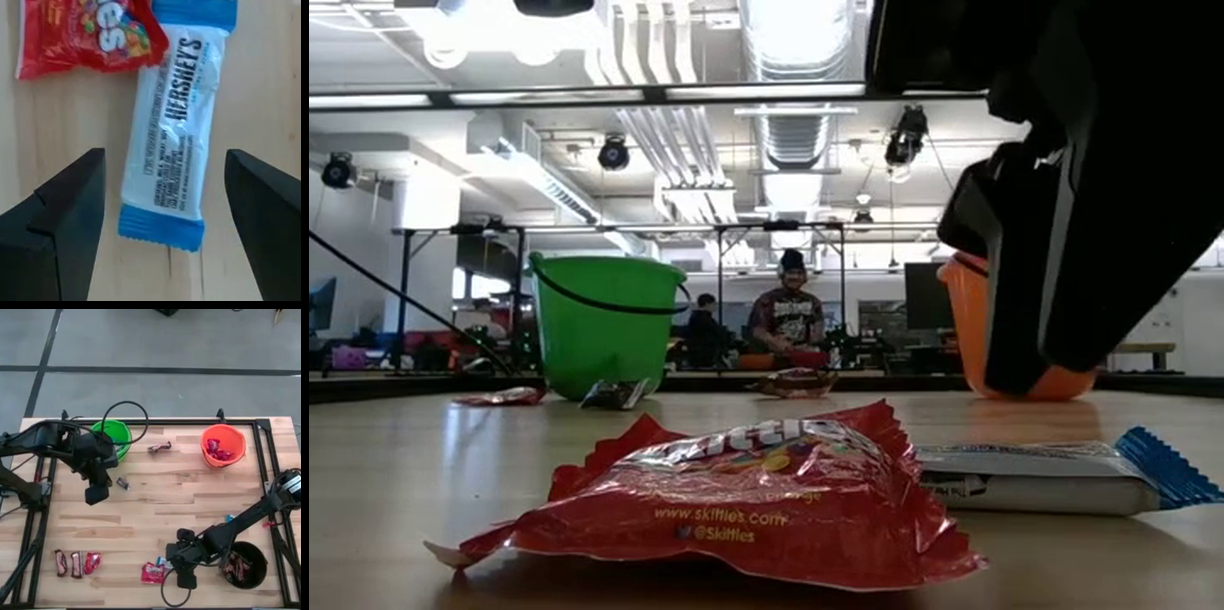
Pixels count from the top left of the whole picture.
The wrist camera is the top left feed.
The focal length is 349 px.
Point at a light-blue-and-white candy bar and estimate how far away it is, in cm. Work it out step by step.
Position in the image: (175, 128)
Edges: (133, 113), (211, 125)
Size in pixels = √((211 - 133)² + (125 - 113)²) = 79 px
Actual size ≈ 3.0 cm
Depth = focal length × actual size / size in pixels = 349 × 3.0 / 79 = 13.3 cm
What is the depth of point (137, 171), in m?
0.129
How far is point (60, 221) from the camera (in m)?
0.063
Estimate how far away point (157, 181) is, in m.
0.127
